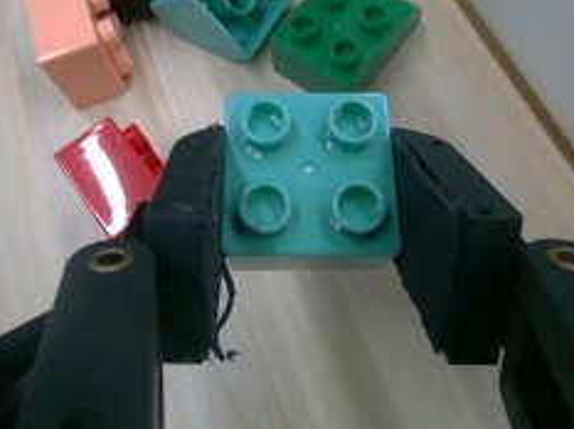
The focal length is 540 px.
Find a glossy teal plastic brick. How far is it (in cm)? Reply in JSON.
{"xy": [306, 176], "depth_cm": 10.4}
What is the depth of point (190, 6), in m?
0.173
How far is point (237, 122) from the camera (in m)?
0.112
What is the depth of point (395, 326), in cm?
15.1
